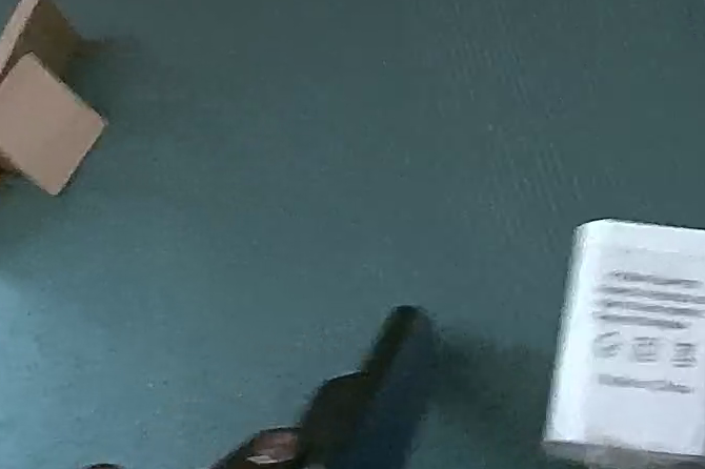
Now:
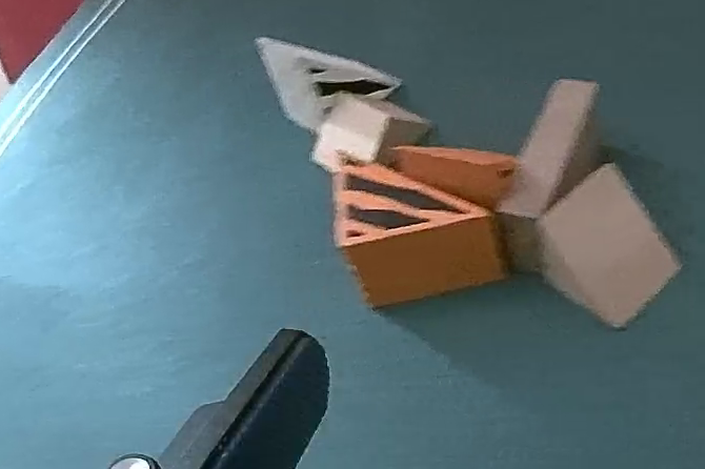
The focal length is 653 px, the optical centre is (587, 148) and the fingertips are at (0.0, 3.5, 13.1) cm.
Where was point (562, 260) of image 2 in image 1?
[3, 149]
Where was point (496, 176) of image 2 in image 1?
out of view
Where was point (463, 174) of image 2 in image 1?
out of view
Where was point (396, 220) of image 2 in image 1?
out of view
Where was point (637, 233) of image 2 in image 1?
[64, 107]
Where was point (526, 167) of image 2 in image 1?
out of view
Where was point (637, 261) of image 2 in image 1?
[68, 131]
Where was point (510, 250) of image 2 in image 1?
out of view
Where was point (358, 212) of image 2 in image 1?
out of view
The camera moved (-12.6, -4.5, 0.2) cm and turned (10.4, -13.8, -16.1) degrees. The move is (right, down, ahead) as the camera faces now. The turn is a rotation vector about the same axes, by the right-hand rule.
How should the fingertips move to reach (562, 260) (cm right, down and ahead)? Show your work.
Match in image 1: (3, 149)
Lens distortion: too large to triangulate
Estimated depth ≈ 17.0 cm
Right of the camera = (x - centre x) × depth / focal length = (562 - 587) × 17.0 / 653 = -0.7 cm
Down from the camera = (y - centre y) × depth / focal length = (260 - 148) × 17.0 / 653 = 2.9 cm
From the fingertips = (right, down, depth) - fingertips = (-0.7, 2.9, 17.0) - (0.0, 3.5, 13.1) = (-0.7, -0.6, 3.9) cm
Would closing now pinch that exact spot? no
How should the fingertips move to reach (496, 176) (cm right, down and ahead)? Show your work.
Match in image 1: out of view, so can't triangulate
Estimated depth ≈ 17.1 cm
Right of the camera = (x - centre x) × depth / focal length = (496 - 587) × 17.1 / 653 = -2.4 cm
Down from the camera = (y - centre y) × depth / focal length = (176 - 148) × 17.1 / 653 = 0.7 cm
From the fingertips = (right, down, depth) - fingertips = (-2.4, 0.7, 17.1) - (0.0, 3.5, 13.1) = (-2.4, -2.8, 4.0) cm
Would closing now pinch that exact spot? no
